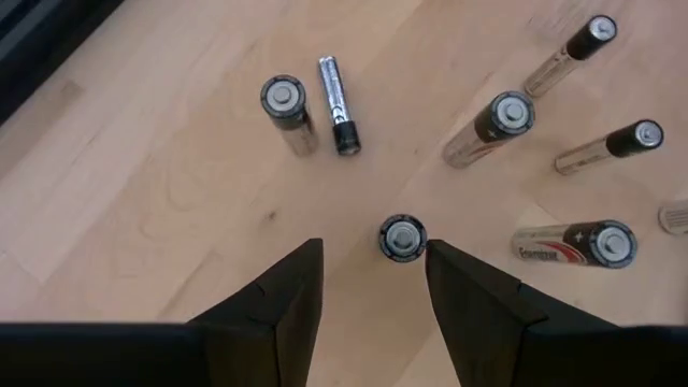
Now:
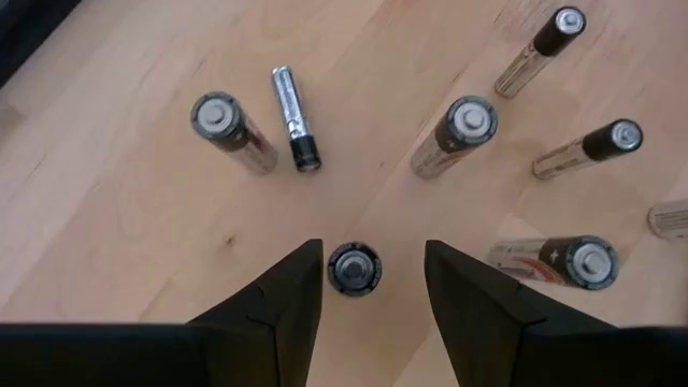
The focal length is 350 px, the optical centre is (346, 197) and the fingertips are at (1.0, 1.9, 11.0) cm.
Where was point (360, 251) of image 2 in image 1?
[408, 222]
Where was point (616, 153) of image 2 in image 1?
[638, 150]
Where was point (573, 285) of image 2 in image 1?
[595, 264]
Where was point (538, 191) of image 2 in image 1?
[558, 185]
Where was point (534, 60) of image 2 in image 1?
[565, 63]
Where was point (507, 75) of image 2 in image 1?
[537, 76]
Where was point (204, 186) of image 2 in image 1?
[250, 164]
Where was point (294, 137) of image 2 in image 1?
[337, 122]
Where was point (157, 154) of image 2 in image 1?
[207, 131]
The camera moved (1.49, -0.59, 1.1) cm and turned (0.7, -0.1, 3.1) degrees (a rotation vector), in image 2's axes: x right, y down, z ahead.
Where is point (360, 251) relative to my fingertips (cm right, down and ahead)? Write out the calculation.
Same point in image 1: (408, 222)
Lens distortion: small
Without the rotation = (408, 222) rotated by (-0.7, 0.1, -3.1) degrees = (410, 223)
Shift in x = 410 - 360 = 50 px
Pixels from centre = 410 - 346 = 64 px
Depth = (focal length * move right - pixels from centre * move ahead) / shift = (350 * 1.49 - 64 * 1.1) / 50 = (521.5 - 70.4) / 50 = 451.1 / 50 = 9.0 cm
Right of the camera = (x - centre x) * depth / focal length = (360 - 346) * 9.0 / 350 = 0.4 cm
Down from the camera = (y - centre y) * depth / focal length = (251 - 197) * 9.0 / 350 = 1.4 cm
From the fingertips = (right, down, depth) - fingertips = (0.4, 1.4, 9.0) - (1.0, 1.9, 11.0) = (-0.6, -0.5, -2.0) cm
Between the fingers? maybe
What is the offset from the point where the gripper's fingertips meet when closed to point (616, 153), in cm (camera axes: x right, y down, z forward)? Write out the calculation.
Same point in image 1: (638, 150)
Lens distortion: small
Without the rotation = (638, 150) rotated by (-0.7, 0.1, -3.1) degrees = (636, 139)
Shift in x = 636 - 616 = 20 px
Pixels from centre = 636 - 346 = 290 px
Depth = (focal length * move right - pixels from centre * move ahead) / shift = (350 * 1.49 - 290 * 1.1) / 20 = (521.5 - 319) / 20 = 202.5 / 20 = 10.1 cm
Right of the camera = (x - centre x) * depth / focal length = (616 - 346) * 10.1 / 350 = 7.8 cm
Down from the camera = (y - centre y) * depth / focal length = (153 - 197) * 10.1 / 350 = -1.3 cm
From the fingertips = (right, down, depth) - fingertips = (7.8, -1.3, 10.1) - (1.0, 1.9, 11.0) = (6.8, -3.2, -0.9) cm
Between the fingers? no
